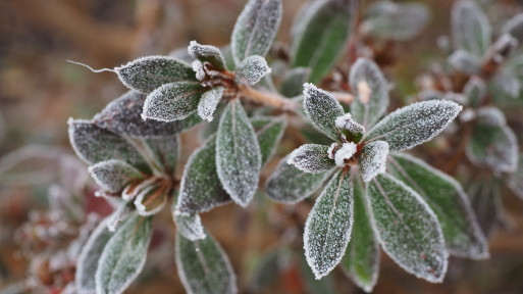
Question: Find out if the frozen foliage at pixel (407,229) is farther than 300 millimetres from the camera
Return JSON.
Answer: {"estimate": false}

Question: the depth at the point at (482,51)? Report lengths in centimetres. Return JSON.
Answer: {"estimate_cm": 25.2}

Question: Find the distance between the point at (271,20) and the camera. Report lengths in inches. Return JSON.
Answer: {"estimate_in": 7.8}

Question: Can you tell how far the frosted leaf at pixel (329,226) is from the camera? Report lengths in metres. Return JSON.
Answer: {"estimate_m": 0.176}

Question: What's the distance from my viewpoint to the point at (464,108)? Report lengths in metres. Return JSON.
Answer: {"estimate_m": 0.237}

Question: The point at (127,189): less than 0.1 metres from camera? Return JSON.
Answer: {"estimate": false}

